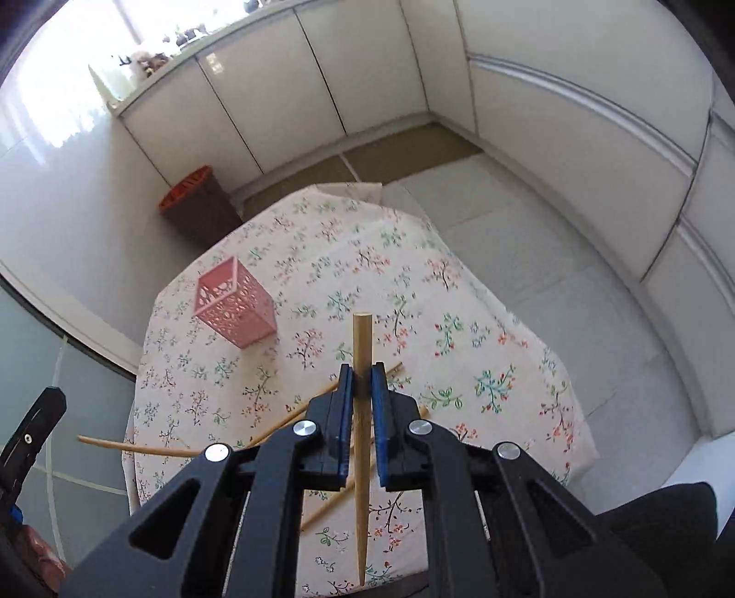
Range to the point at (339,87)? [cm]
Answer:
89.6 cm.
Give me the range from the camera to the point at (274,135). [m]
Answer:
0.989 m.
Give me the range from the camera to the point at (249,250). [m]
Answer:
0.500 m.
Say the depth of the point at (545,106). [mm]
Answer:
445 mm.
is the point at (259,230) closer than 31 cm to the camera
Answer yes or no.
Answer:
No.
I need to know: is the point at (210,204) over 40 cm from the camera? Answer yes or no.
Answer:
Yes.
